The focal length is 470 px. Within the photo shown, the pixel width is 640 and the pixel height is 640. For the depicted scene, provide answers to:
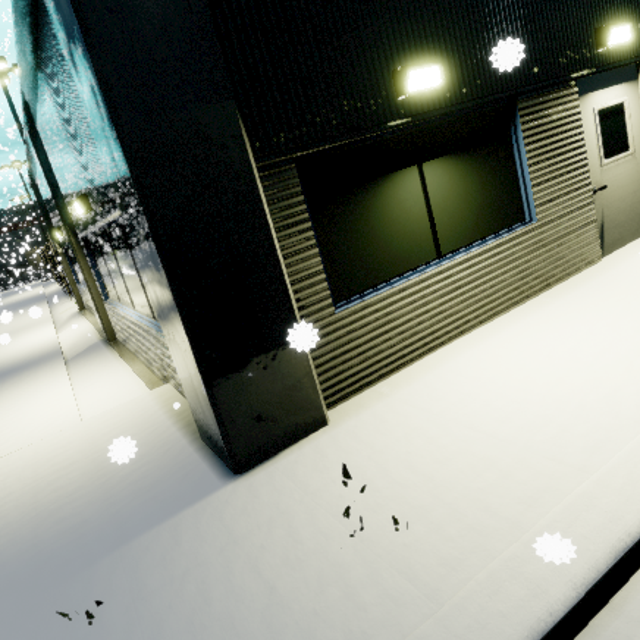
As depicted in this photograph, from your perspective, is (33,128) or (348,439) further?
(33,128)

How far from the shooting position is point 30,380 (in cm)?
877

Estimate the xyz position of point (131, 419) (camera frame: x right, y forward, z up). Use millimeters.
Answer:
(-2351, 5664, -1219)

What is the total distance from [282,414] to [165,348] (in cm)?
241

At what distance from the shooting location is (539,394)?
13.2 feet

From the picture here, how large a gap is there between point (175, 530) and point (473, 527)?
205 cm

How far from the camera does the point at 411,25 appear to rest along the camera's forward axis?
4664mm

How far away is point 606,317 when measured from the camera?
508 cm

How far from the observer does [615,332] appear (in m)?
4.74

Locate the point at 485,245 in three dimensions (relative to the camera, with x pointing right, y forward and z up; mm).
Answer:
(1847, 5553, 861)

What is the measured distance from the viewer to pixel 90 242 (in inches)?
379

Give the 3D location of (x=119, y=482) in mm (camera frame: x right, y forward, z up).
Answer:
(-1883, 4292, -1506)

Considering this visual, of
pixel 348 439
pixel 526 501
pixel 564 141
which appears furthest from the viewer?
pixel 564 141

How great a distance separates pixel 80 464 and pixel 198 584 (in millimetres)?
2629

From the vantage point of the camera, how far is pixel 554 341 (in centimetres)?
486

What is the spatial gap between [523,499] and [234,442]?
210 cm

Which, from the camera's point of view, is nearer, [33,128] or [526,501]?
[526,501]

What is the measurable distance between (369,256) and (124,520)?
3.26m

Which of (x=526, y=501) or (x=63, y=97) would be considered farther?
(x=63, y=97)

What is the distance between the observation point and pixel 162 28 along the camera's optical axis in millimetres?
3195

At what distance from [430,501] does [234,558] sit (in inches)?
51.6

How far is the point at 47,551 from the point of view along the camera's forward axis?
355 cm

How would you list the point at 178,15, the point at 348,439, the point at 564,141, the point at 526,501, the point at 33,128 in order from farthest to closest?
the point at 33,128 > the point at 564,141 > the point at 348,439 > the point at 178,15 > the point at 526,501
